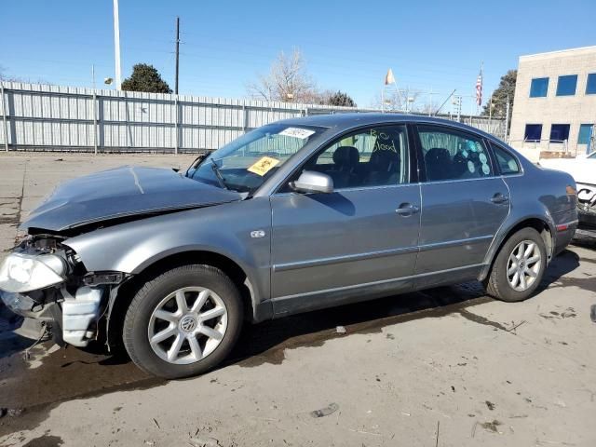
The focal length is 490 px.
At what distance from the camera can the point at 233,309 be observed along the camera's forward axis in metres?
3.25

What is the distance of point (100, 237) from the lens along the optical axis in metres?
2.86

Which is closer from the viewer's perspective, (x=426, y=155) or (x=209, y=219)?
(x=209, y=219)

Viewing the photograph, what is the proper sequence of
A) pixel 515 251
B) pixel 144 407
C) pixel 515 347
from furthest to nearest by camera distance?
1. pixel 515 251
2. pixel 515 347
3. pixel 144 407

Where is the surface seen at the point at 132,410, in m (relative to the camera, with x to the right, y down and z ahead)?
(-0.96, 1.09, 2.86)

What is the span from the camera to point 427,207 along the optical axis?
3.90 metres

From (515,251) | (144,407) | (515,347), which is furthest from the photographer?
(515,251)

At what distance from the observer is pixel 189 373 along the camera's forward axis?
3203mm

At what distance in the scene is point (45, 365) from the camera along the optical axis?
334cm

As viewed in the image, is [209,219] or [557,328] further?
[557,328]

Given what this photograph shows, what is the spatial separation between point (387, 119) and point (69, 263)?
2.61 meters

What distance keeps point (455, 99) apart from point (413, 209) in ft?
91.9

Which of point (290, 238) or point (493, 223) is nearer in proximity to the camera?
point (290, 238)

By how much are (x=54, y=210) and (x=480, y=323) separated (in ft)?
11.4

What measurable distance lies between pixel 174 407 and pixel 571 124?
40.4 meters

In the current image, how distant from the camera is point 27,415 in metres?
2.78

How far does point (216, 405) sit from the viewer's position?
9.62ft

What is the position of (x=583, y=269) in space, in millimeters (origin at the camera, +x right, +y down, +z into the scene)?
(3511, 567, 6035)

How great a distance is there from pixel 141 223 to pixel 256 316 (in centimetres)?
102

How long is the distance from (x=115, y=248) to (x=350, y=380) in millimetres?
1723

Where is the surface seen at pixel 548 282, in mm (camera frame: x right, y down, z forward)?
(2797, 659, 5469)

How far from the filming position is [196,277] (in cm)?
307

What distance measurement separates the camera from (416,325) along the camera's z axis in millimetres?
4191
